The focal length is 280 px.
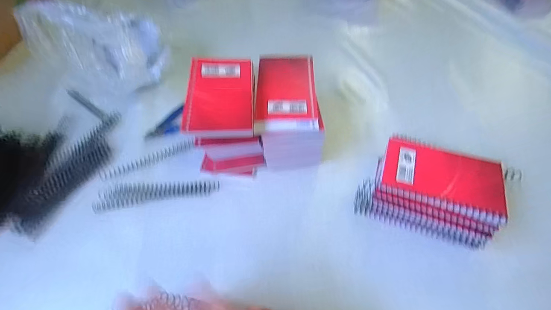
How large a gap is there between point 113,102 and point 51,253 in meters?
0.268

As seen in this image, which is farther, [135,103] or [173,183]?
[135,103]

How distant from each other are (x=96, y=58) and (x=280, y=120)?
1.186 feet

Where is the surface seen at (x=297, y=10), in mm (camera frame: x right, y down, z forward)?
(57, -383, 744)

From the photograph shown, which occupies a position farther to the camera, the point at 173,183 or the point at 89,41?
the point at 89,41

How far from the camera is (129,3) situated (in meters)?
0.747

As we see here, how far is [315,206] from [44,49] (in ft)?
1.637

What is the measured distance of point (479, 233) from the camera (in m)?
0.311

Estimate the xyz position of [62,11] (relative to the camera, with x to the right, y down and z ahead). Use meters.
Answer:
(-0.334, -0.225, 0.441)

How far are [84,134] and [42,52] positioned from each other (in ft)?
0.481

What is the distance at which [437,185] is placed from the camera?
32.1 centimetres

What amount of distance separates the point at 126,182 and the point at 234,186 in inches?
6.40

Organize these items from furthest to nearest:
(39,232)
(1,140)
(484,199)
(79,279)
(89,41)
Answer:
(89,41) → (1,140) → (39,232) → (79,279) → (484,199)

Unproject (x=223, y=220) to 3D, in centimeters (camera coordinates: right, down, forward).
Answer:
(-7.0, 8.9, 37.9)

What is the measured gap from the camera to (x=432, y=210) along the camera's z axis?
319 millimetres

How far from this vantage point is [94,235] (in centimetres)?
36.9

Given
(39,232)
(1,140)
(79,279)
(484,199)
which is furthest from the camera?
(1,140)

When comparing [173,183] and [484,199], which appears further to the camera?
[173,183]

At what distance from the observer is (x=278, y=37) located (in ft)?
2.355

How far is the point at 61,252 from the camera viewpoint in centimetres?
35.9

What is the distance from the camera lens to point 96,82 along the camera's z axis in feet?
1.643

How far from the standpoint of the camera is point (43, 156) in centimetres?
44.4

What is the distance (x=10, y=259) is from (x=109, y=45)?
347mm
